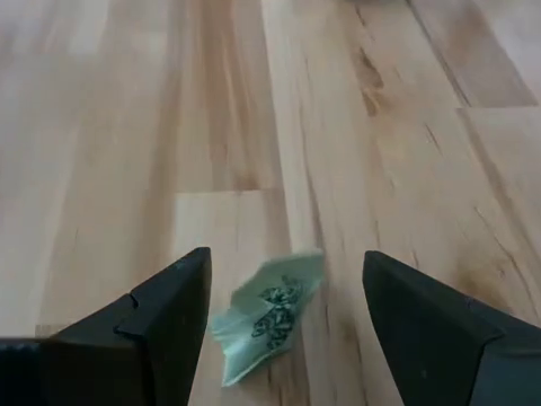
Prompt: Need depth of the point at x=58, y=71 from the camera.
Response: 17.9 centimetres.

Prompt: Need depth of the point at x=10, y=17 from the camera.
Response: 19.8 centimetres.

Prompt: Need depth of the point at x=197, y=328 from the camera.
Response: 9.1 centimetres.

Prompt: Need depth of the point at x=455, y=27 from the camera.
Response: 21.6 centimetres.

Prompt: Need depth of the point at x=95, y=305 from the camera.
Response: 12.4 centimetres.

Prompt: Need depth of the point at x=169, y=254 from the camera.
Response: 13.5 centimetres.

